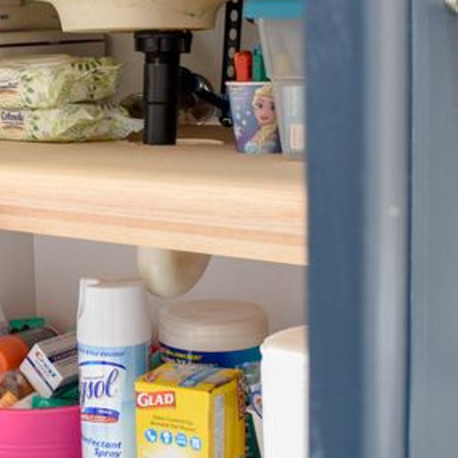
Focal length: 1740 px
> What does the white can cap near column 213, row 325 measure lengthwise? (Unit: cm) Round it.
I'd guess 10 centimeters.
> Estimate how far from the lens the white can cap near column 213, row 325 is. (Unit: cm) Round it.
The white can cap near column 213, row 325 sits about 163 centimeters away.
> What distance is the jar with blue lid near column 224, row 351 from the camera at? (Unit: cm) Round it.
Roughly 163 centimeters from the viewpoint.
